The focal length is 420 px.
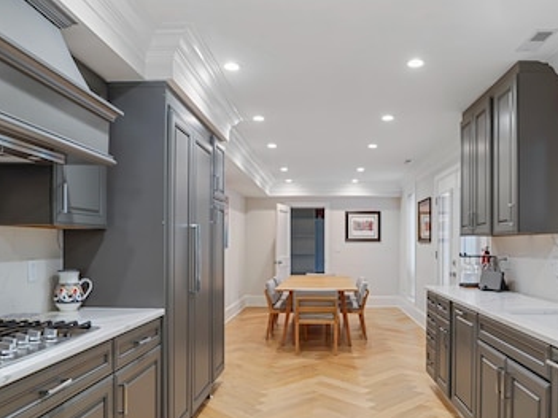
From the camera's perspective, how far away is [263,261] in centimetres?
902

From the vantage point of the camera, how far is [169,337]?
2622mm

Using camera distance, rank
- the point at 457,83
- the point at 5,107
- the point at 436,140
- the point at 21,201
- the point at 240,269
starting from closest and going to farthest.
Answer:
the point at 5,107, the point at 21,201, the point at 457,83, the point at 436,140, the point at 240,269

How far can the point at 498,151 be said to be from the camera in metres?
3.17

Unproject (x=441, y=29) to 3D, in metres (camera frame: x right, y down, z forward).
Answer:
(0.98, -1.07, 2.58)

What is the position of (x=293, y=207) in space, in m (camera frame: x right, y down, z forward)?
(0.35, 0.00, 9.25)

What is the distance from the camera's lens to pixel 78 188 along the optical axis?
2.38m

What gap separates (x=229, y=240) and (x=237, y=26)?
523 cm

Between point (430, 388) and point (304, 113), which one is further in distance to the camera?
point (304, 113)

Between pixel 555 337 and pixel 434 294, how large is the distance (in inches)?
69.1

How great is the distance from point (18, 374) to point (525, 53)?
10.7ft

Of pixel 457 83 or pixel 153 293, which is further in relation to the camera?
pixel 457 83

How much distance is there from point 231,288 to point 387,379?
4.26m

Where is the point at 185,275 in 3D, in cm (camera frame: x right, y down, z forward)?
(-63, 47, 294)

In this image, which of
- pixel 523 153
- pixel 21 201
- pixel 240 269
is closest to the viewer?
pixel 21 201

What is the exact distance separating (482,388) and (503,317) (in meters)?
0.55

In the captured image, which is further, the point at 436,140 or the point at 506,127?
the point at 436,140

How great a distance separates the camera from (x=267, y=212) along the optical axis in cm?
915

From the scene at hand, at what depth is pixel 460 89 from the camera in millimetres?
3526

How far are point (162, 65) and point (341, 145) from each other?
3275 mm

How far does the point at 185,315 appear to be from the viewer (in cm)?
292

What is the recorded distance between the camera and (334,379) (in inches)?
157

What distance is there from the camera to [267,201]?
9199mm
